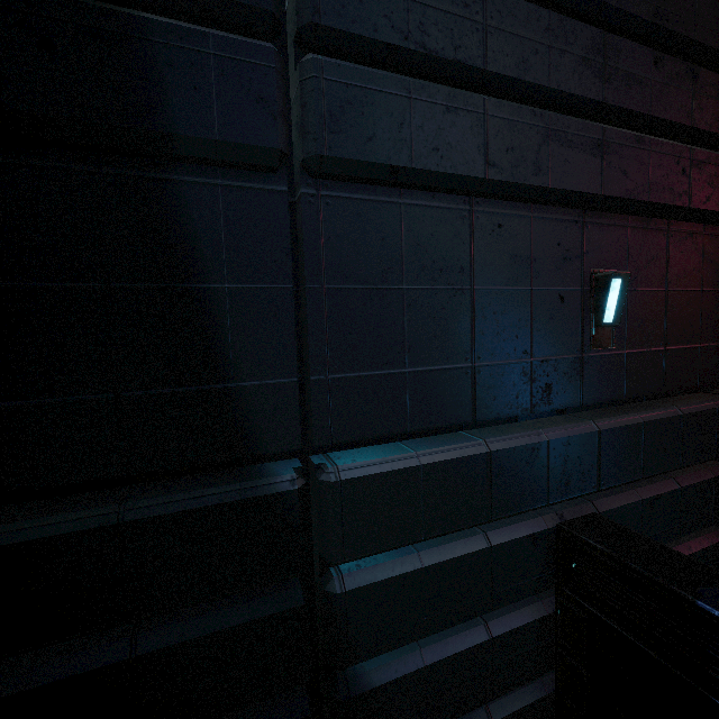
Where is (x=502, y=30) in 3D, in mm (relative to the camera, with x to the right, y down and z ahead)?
(1272, -2917, 3191)

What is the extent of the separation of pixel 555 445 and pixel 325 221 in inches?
125

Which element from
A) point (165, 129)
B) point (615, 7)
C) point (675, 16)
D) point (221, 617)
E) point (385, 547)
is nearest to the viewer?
point (165, 129)

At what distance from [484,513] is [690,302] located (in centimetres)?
409

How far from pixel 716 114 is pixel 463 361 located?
4549 mm

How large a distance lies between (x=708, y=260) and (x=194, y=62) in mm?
6310

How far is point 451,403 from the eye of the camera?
3484 mm

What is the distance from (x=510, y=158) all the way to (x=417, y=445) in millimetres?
2789

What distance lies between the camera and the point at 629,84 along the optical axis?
12.5 ft

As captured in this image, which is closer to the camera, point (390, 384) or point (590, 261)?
point (390, 384)

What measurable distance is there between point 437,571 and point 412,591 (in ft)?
0.93

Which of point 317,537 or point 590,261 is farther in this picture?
point 590,261

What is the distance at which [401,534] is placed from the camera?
3125 mm

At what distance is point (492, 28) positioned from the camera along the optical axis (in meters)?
3.15

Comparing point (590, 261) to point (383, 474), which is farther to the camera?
point (590, 261)

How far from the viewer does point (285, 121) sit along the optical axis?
264 cm

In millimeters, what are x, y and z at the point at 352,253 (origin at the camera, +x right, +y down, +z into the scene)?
(-62, -896, 3035)

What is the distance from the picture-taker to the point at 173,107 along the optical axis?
2.32 meters

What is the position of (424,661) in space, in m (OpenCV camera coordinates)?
(0.60, 2.79, 3.32)

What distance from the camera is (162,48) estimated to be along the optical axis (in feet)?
7.48

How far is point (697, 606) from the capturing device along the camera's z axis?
2.64 m

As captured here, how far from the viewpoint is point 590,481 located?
13.0 ft

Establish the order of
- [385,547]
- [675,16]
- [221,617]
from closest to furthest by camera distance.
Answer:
[221,617] → [385,547] → [675,16]
